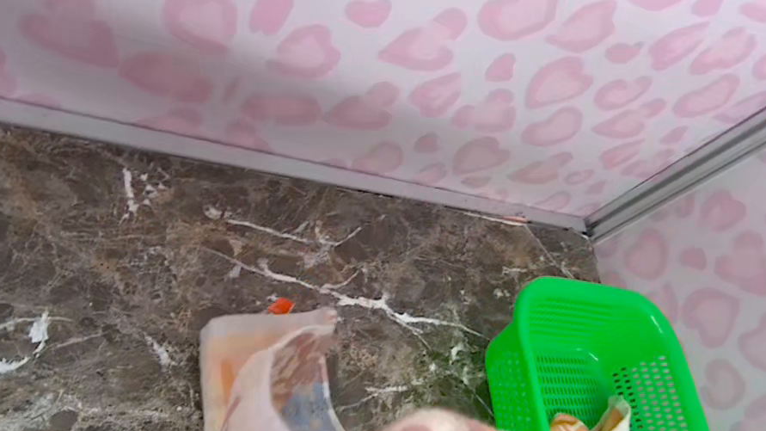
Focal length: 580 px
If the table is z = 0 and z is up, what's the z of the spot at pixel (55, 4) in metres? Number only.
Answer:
0.095
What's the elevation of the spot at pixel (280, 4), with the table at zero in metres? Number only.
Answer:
0.160
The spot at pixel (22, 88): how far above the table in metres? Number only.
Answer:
0.000
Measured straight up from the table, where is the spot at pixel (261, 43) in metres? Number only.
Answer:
0.117
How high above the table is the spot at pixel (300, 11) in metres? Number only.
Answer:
0.161
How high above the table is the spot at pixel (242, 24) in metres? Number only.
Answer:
0.131
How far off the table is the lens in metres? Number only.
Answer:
0.469
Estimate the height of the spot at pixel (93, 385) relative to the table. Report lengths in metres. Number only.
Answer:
0.000
